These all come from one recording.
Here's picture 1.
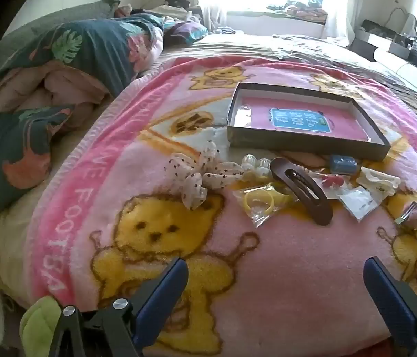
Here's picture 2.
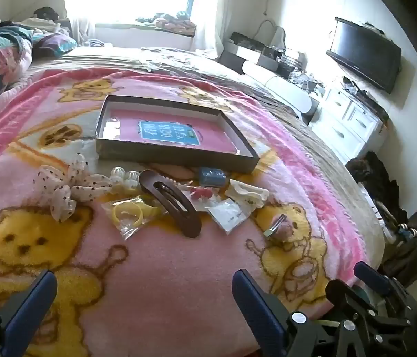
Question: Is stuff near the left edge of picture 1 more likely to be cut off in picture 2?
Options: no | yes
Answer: yes

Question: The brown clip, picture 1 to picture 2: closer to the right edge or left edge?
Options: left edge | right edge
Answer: left edge

